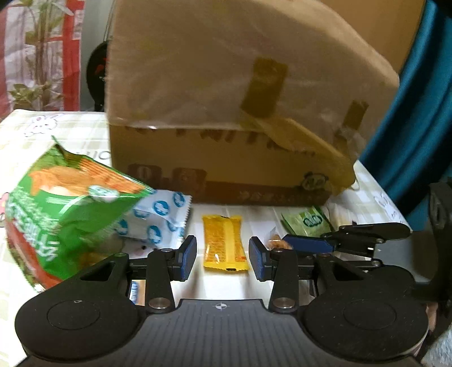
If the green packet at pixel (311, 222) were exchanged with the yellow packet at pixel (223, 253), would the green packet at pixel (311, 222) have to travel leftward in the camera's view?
yes
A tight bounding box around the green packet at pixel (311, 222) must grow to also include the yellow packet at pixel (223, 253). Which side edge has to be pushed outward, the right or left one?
left
